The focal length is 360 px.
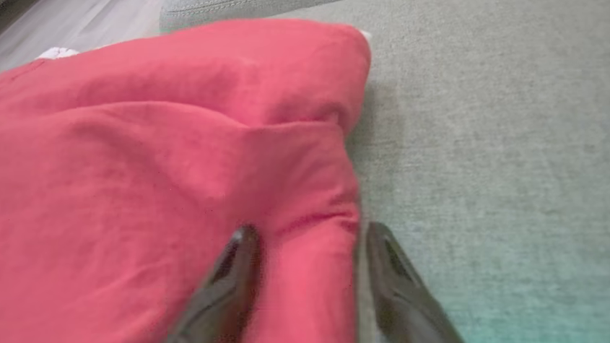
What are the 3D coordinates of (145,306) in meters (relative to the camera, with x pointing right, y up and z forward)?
(-0.037, -0.031, 0.079)

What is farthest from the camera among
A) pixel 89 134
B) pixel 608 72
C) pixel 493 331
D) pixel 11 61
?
pixel 11 61

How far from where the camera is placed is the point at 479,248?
91mm

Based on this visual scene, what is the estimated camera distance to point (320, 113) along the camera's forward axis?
0.10 m

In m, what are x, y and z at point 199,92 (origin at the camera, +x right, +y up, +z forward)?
(-0.031, 0.023, 0.108)

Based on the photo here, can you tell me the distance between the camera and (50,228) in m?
0.09

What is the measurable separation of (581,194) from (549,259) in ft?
0.08

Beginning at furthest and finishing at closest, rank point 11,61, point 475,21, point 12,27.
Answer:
point 12,27 → point 11,61 → point 475,21

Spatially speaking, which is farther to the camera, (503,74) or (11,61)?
(11,61)

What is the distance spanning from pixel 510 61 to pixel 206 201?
0.407 ft

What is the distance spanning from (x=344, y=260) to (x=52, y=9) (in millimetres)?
2483

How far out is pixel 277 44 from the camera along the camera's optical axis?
118 mm

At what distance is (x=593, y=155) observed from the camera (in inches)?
4.00

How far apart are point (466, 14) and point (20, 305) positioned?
0.657 ft

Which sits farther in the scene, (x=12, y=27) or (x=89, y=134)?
(x=12, y=27)

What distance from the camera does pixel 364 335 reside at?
84 millimetres

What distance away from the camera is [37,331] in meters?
0.07

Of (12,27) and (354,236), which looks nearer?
(354,236)

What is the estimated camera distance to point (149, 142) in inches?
3.92

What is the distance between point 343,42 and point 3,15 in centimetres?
293.6

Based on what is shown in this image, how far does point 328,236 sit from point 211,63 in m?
0.06

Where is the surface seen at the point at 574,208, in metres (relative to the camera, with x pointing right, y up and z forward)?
(0.071, -0.010, 0.092)

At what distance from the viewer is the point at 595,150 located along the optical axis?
0.10 meters
